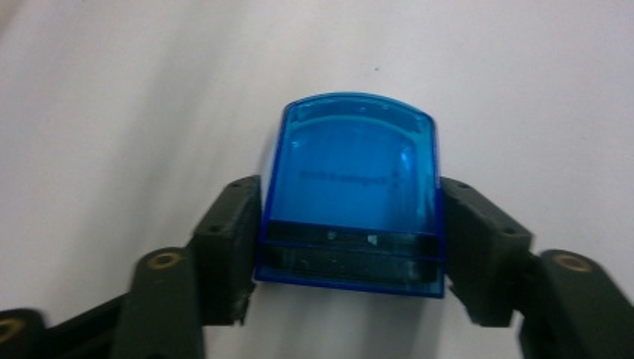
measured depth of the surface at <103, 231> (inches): 4.4
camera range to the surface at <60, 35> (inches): 5.3
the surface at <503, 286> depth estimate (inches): 2.8
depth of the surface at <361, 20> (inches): 5.3
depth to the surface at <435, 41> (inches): 5.2
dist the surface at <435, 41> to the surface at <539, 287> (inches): 4.1
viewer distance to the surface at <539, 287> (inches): 2.5
